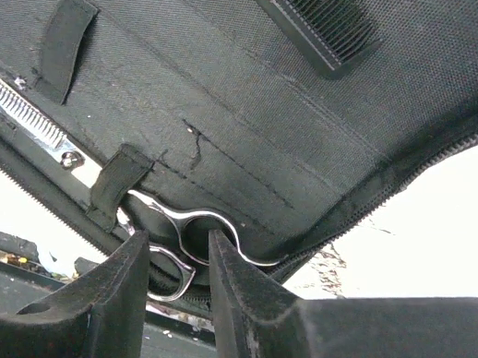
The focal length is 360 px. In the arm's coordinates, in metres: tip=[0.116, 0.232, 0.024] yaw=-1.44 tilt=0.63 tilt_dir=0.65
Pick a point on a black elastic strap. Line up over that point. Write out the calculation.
Black elastic strap: at (74, 14)
Going straight down, the gripper lands at: (180, 235)
Error right in the image ≈ -0.040 m
Error up in the image ≈ 0.087 m
Image right, in the arm's axes = (cos(yaw), sin(yaw)) = (cos(-1.44), sin(-1.44)) = (0.130, -0.991)
Image up, in the arm's axes = (-sin(yaw), cos(yaw)) = (0.991, 0.130)
Move = error right × image right + error up × image up = -0.040 × (0.130, -0.991) + 0.087 × (0.991, 0.130) = (0.081, 0.051) m
New position = tip + move = (0.116, 0.232) + (0.081, 0.051) = (0.197, 0.283) m
Distance to move = √(0.081² + 0.051²) = 0.096 m
Lined up before moving (within 0.02 m)? 0.096 ≥ 0.02, so no
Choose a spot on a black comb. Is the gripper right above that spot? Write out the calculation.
Black comb: at (326, 22)
Going straight down, the gripper lands at: (180, 235)
Error right in the image ≈ 0.050 m
Error up in the image ≈ 0.080 m
Image right, in the arm's axes = (cos(yaw), sin(yaw)) = (cos(-1.44), sin(-1.44)) = (0.130, -0.991)
Image up, in the arm's axes = (-sin(yaw), cos(yaw)) = (0.991, 0.130)
Move = error right × image right + error up × image up = 0.050 × (0.130, -0.991) + 0.080 × (0.991, 0.130) = (0.086, -0.039) m
New position = tip + move = (0.116, 0.232) + (0.086, -0.039) = (0.202, 0.193) m
Distance to move = √(0.086² + (-0.039)²) = 0.094 m
Lined up (within 0.02 m)? 0.094 ≥ 0.02, so no
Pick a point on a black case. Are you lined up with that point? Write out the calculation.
Black case: at (181, 71)
Going straight down, the gripper lands at: (180, 235)
Error right in the image ≈ 0.002 m
Error up in the image ≈ 0.065 m
Image right, in the arm's axes = (cos(yaw), sin(yaw)) = (cos(-1.44), sin(-1.44)) = (0.130, -0.991)
Image up, in the arm's axes = (-sin(yaw), cos(yaw)) = (0.991, 0.130)
Move = error right × image right + error up × image up = 0.002 × (0.130, -0.991) + 0.065 × (0.991, 0.130) = (0.065, 0.006) m
New position = tip + move = (0.116, 0.232) + (0.065, 0.006) = (0.181, 0.238) m
Distance to move = √(0.065² + 0.006²) = 0.065 m
Lined up (within 0.02 m)? 0.065 ≥ 0.02, so no
